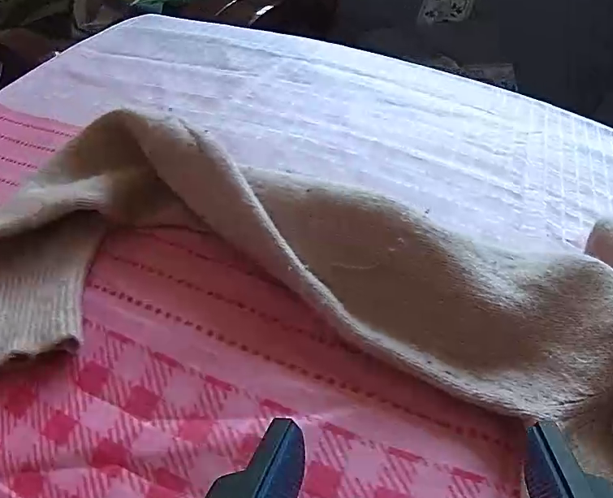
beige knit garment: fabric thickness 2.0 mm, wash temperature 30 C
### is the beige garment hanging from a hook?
No, it's lying on the pink cloth.

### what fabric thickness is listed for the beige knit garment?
The listed fabric thickness is 2.0 mm.

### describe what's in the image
A beige knitted garment lies twisted across a pink patterned cloth, with two dark gripper fingertips at the bottom edge.

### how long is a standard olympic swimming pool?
An Olympic swimming pool is 50 meters long.

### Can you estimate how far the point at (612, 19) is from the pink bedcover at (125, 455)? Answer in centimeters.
120.5 centimetres.

